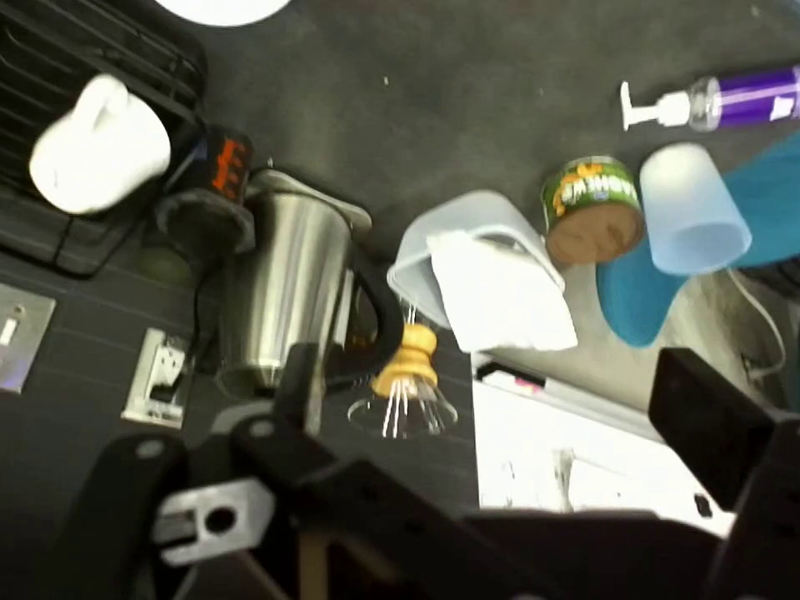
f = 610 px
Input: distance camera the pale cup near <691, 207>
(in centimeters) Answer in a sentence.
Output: The distance from the camera to the pale cup near <691, 207> is 62.1 cm.
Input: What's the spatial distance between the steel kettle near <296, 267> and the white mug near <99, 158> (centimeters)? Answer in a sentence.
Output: The segment joining the steel kettle near <296, 267> and the white mug near <99, 158> has a length of 23.6 cm.
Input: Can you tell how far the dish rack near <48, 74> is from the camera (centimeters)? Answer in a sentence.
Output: In camera coordinates, the dish rack near <48, 74> has a depth of 56.9 cm.
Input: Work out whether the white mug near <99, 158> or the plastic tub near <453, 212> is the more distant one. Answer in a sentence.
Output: Given the white mug near <99, 158> and the plastic tub near <453, 212>, the farther one from the lens is the plastic tub.
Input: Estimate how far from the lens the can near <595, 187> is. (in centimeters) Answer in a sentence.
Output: Along the camera's viewing axis, the can near <595, 187> is 66.2 cm out.
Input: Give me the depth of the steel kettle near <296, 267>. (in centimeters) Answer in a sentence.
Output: The steel kettle near <296, 267> lies at roughly 71.3 cm from the camera.
